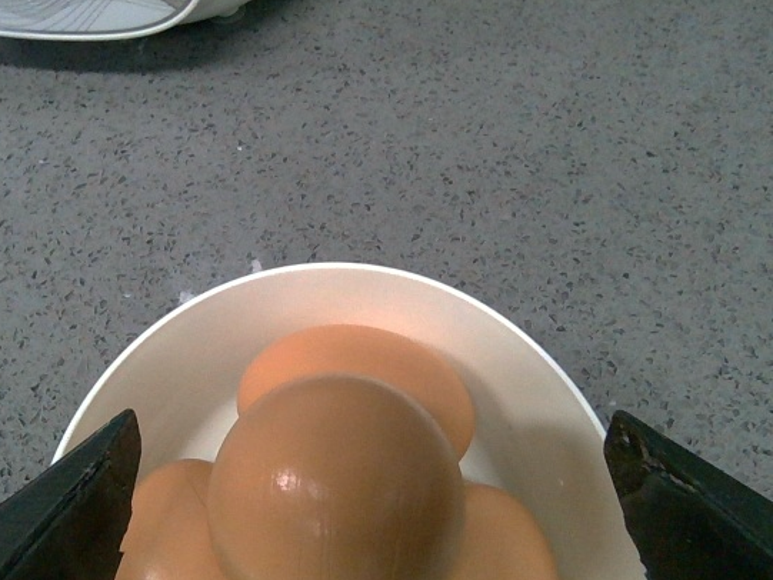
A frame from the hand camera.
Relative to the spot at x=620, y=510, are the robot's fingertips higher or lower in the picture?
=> higher
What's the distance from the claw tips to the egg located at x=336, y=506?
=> 2.5 cm
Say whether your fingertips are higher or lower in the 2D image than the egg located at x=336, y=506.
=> higher
